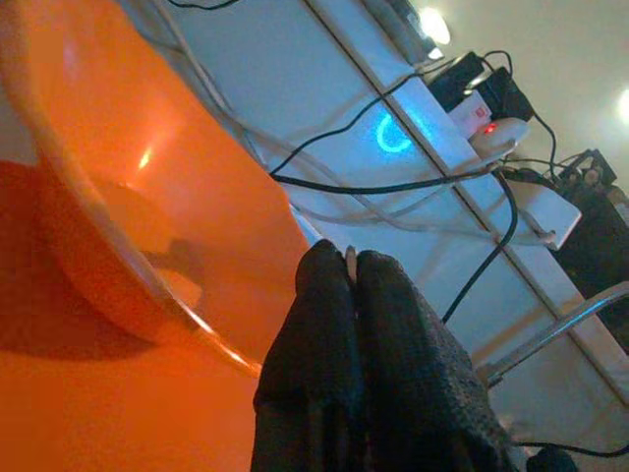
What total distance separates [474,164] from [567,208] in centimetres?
12.1

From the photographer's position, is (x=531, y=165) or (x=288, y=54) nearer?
(x=288, y=54)

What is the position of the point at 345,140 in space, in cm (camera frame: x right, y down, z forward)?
(3.5, -11.9, 46.0)

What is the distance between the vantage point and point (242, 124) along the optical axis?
1.399 feet

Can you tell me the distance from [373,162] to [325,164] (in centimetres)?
5.8

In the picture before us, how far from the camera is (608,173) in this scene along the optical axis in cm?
69.2

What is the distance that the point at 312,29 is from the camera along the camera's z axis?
42.2 centimetres

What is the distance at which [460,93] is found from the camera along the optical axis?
492 millimetres

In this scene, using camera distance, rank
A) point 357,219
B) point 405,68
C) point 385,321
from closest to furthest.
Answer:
point 385,321 < point 405,68 < point 357,219

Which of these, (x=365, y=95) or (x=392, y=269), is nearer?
(x=392, y=269)

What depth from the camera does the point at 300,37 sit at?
1.387 ft

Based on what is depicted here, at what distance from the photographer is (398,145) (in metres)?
0.47

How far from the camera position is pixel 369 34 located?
406mm

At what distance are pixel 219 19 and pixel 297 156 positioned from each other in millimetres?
165

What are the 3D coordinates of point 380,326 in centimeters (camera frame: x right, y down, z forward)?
(1.1, 1.4, 6.7)

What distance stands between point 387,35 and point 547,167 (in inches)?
11.04

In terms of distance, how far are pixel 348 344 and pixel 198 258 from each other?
0.542ft

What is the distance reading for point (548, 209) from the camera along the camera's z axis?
45.2 cm

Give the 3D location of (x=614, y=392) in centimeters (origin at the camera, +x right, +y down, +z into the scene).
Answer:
(42.4, 21.1, 55.9)

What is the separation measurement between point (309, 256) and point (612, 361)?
0.62 m

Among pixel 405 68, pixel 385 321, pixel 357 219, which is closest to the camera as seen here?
pixel 385 321

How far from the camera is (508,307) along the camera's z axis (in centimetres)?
53.6

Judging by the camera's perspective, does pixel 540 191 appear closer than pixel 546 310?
Yes
